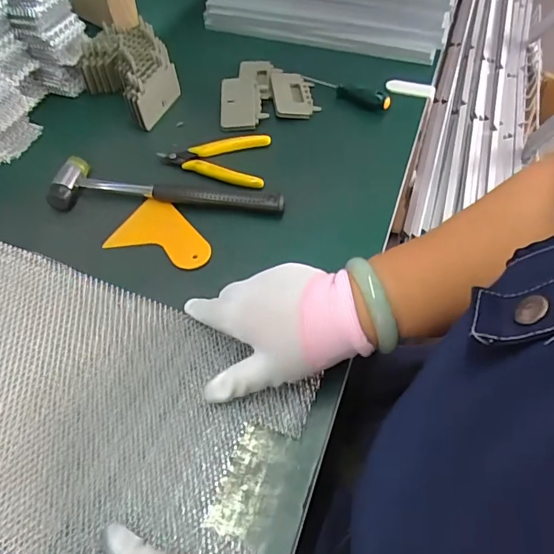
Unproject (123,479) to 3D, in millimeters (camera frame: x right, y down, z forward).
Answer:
(-108, 142, 322)

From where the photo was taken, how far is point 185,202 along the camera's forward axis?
471 mm

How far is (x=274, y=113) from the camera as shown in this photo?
555mm

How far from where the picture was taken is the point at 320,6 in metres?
0.622

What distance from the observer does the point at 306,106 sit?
565mm

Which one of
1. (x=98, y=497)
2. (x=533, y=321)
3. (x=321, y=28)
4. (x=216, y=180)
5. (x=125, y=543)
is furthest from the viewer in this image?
(x=321, y=28)

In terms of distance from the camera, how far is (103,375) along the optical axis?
0.364 metres

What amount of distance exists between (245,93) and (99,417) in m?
0.415

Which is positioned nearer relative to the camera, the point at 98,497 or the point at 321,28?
the point at 98,497

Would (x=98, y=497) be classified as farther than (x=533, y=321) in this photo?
Yes

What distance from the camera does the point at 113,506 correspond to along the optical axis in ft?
1.021

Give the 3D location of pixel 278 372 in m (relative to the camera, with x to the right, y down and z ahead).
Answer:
(0.001, 0.069, 0.330)

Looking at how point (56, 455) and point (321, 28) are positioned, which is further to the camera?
point (321, 28)

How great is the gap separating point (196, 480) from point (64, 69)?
512mm

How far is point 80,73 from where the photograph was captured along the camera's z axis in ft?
1.874

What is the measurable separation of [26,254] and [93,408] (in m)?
0.159

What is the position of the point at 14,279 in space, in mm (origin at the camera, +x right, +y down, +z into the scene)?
(-228, 2, 399)

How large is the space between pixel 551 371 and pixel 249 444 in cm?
22.3

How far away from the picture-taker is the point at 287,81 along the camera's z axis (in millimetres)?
585

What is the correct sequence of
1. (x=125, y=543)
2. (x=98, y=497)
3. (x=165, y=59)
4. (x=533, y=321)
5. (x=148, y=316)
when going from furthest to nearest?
1. (x=165, y=59)
2. (x=148, y=316)
3. (x=98, y=497)
4. (x=125, y=543)
5. (x=533, y=321)

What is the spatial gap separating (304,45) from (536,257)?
546 millimetres

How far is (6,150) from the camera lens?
1.685ft

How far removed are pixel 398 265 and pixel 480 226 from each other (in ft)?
0.203
